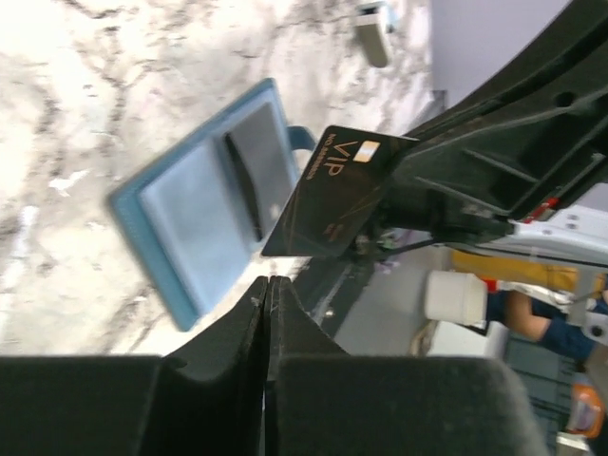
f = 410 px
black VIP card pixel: (339,195)
